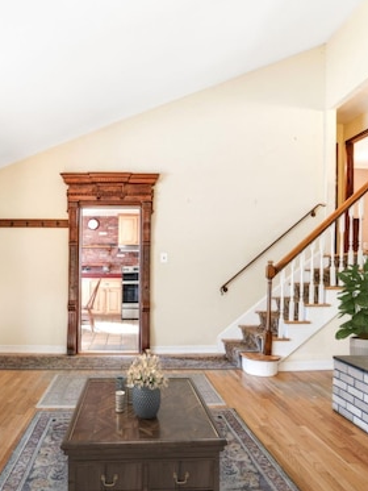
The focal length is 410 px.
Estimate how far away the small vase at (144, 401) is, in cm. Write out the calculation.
Edge pixels: (146, 387), (146, 420)
Real size ~ 16.2 cm
Apparent size = 420 - 387 = 33 px
Distance = focal length * real size / apparent size = 410 * 16.2 / 33 = 201.3 cm
